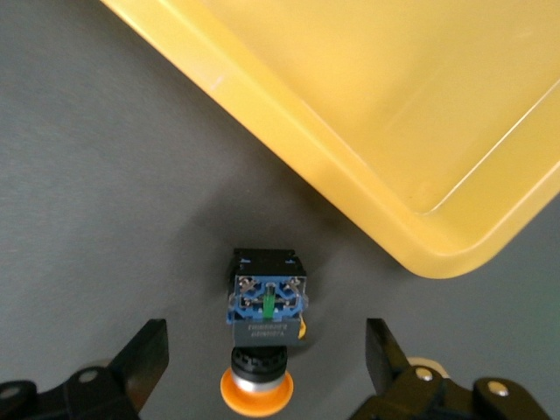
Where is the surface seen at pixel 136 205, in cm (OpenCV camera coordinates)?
(-6.7, -0.3, 15.5)

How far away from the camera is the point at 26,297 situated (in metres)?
0.158

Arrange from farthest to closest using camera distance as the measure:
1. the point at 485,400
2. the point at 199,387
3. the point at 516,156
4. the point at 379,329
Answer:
the point at 199,387 → the point at 516,156 → the point at 379,329 → the point at 485,400

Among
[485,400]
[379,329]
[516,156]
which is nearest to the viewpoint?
[485,400]

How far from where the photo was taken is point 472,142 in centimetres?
17.7

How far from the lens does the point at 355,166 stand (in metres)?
0.156

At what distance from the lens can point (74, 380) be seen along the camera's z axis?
0.344 ft

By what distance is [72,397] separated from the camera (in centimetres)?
9.8

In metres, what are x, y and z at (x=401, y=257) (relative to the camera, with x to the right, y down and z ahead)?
(0.058, 0.023, 0.164)

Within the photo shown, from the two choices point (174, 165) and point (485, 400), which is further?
point (174, 165)

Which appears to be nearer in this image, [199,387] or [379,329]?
[379,329]

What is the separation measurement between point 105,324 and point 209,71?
0.134 metres

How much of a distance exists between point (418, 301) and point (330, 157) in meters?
0.117

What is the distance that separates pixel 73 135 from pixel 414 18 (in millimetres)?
157

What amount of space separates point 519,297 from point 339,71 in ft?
0.625

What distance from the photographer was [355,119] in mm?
161

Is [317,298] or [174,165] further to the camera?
[317,298]

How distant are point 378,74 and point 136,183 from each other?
0.121 metres

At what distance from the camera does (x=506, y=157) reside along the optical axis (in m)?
0.174

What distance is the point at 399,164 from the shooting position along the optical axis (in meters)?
0.174

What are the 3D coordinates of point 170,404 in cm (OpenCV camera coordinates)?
(-6.5, 11.2, 19.4)

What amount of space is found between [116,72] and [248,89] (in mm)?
56

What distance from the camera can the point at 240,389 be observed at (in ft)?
0.528
